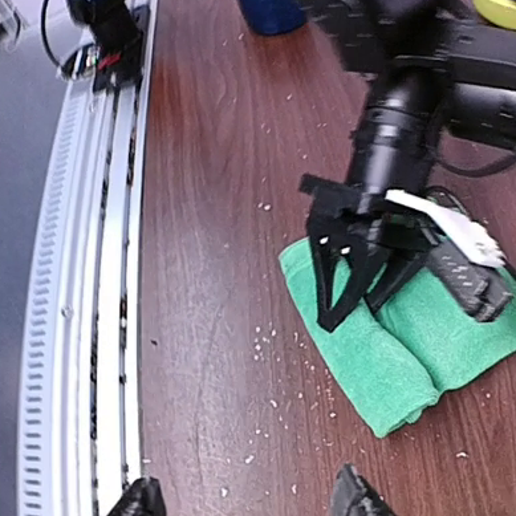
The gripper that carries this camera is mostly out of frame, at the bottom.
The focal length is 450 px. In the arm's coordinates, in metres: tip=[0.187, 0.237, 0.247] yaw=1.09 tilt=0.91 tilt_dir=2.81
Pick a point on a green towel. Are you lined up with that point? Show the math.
Green towel: at (391, 364)
Where the gripper would land, going straight down: (311, 482)
Gap right in the image ≈ 0.060 m
Gap up in the image ≈ 0.074 m
Image right, in the arm's axes = (cos(yaw), sin(yaw)) = (cos(1.09), sin(1.09)) = (0.462, 0.887)
Image up, in the arm's axes = (-sin(yaw), cos(yaw)) = (-0.887, 0.462)
Move = gap right · image right + gap up · image up = 0.060 · (0.462, 0.887) + 0.074 · (-0.887, 0.462) = (-0.038, 0.087) m
Goal = tip + move = (0.187, 0.237) + (-0.038, 0.087) = (0.149, 0.324) m
Distance to move = √((-0.038)² + 0.087²) = 0.095 m
Lined up (within 0.02 m)? 0.095 ≥ 0.02, so no
